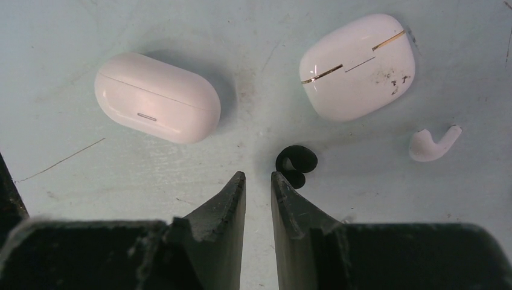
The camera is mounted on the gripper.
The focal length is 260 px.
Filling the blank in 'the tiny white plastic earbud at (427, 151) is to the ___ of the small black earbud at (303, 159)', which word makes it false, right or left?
Left
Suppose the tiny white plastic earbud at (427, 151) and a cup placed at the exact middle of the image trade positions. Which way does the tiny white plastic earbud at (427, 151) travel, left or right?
Left
